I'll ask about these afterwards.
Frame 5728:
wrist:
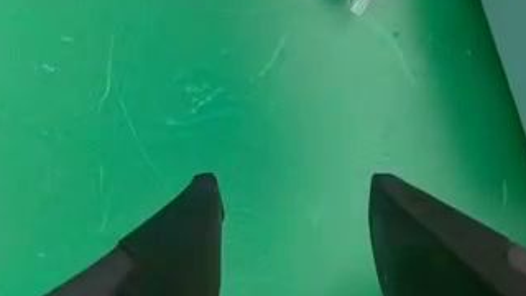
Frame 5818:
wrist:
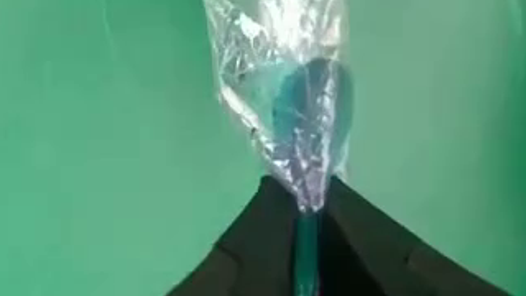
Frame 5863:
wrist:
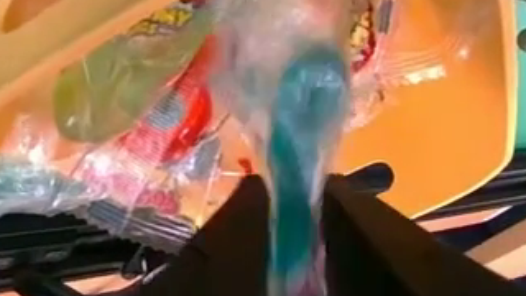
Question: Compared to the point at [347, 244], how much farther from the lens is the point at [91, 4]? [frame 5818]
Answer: 2.6 inches.

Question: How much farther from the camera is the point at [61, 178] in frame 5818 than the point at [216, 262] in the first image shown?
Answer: 2.9 inches.

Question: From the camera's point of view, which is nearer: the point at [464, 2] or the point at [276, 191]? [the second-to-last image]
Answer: The point at [276, 191].

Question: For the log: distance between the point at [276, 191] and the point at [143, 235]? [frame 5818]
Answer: 3.7 inches.

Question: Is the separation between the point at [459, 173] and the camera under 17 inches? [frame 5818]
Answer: Yes.

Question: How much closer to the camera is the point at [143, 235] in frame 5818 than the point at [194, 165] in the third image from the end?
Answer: 2.2 inches.

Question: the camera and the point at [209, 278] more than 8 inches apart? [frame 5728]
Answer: No.

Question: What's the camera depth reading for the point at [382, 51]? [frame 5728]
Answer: 9.1 inches.

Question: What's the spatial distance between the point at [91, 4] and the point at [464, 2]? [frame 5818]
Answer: 4.1 inches.

